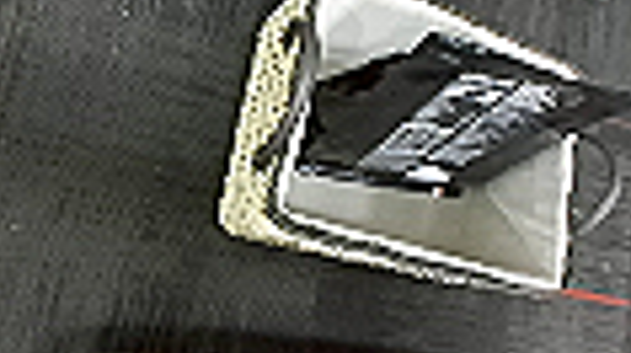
- Can you tell how far the dark carpet floor near (8, 163) is from the camera?
- 486 millimeters
- Which one's nearer, point (227, 147) or the basket near (259, 173)?
- The basket near (259, 173)
- Estimate the camera's range to point (590, 66).
- 922 millimeters
- Of point (334, 280) and point (136, 104), which has the smaller depth?
- Point (136, 104)
- What's the camera-distance offset of point (580, 280) beyond point (18, 286)?
- 377 millimeters
- From the camera, how far is point (462, 200)?
- 722 millimeters
